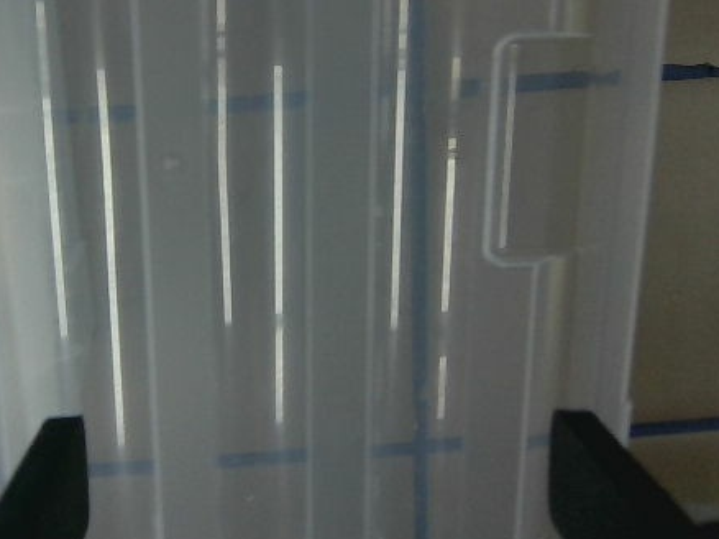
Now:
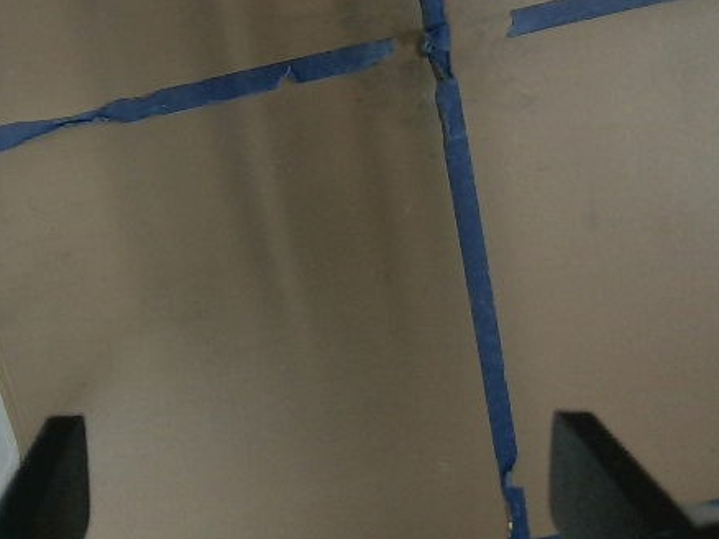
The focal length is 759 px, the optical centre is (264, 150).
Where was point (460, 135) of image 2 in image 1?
[421, 155]
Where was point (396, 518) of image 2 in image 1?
[343, 411]
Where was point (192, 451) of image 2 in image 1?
[212, 343]
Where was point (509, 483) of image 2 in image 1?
[423, 397]
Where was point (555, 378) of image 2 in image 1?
[463, 328]
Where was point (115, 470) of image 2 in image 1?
[158, 349]
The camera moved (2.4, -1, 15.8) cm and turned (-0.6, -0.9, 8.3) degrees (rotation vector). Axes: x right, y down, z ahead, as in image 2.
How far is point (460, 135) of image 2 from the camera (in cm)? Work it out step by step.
In image 1: (421, 155)
Lens distortion: small
Corrected for the turn = (421, 155) rotated by (0.6, 0.9, -8.3) degrees = (432, 123)
Shift in x = 432 - 460 = -28 px
Pixels from centre = 432 - 264 = 168 px
Depth = (focal length · move right - pixels from centre · move ahead) / shift = (759 · 2.4 - 168 · 15.8) / (-28) = (1821.6 - 2654.4) / (-28) = -832.8 / (-28) = 29.7 cm
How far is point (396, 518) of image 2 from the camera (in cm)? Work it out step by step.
In image 1: (343, 411)
Lens distortion: small
Corrected for the turn = (343, 411) rotated by (0.6, 0.9, -8.3) degrees = (391, 388)
Shift in y = 388 - 518 = -130 px
Pixels from centre = 388 - 150 = 238 px
Depth = (focal length · move down - pixels from centre · move ahead) / shift = (759 · (-1) - 238 · 15.8) / (-130) = (-759 - 3760.4) / (-130) = -4519.4 / (-130) = 34.8 cm
